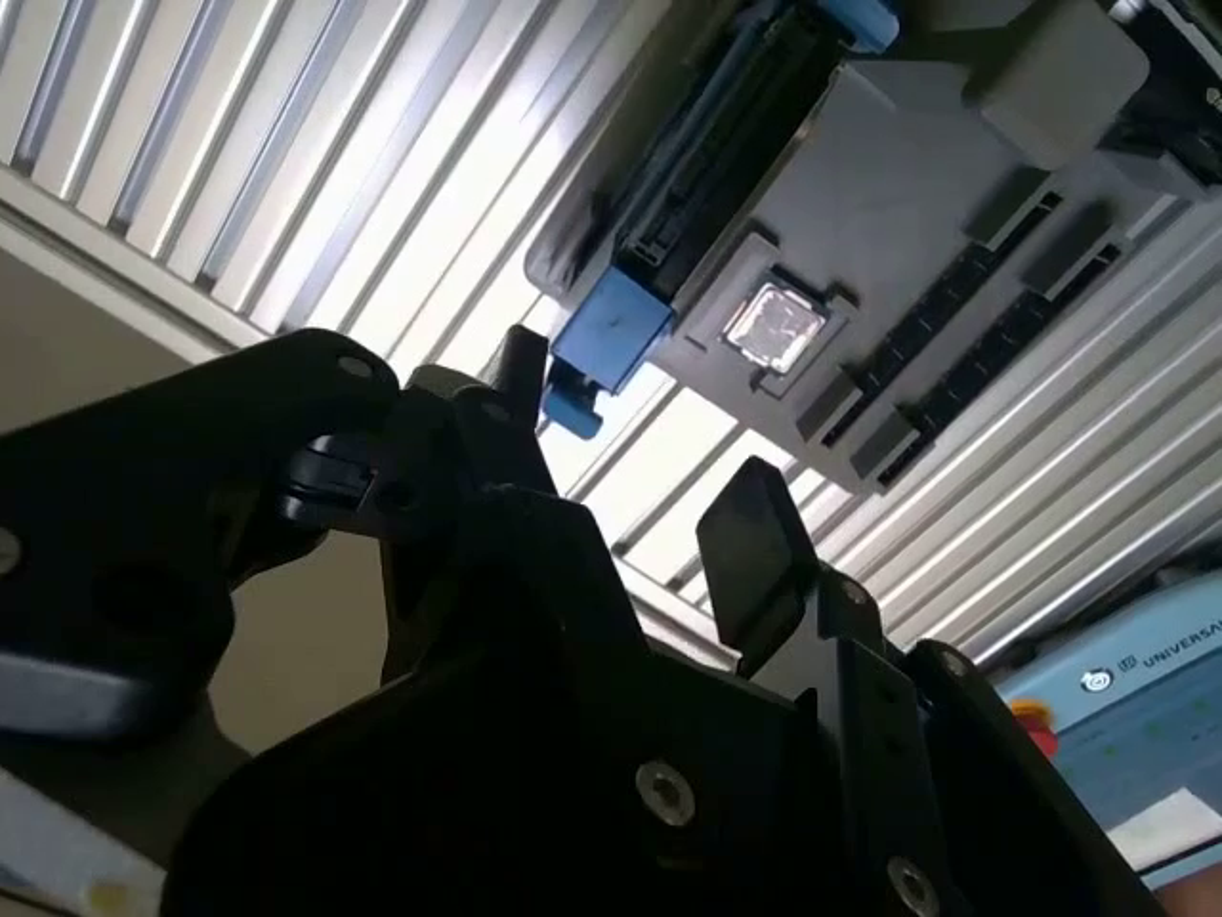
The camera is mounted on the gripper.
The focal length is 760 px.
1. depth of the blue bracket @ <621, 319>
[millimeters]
182 millimeters
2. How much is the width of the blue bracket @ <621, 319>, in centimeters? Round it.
2 centimeters
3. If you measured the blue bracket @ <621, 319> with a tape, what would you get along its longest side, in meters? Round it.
0.04 meters
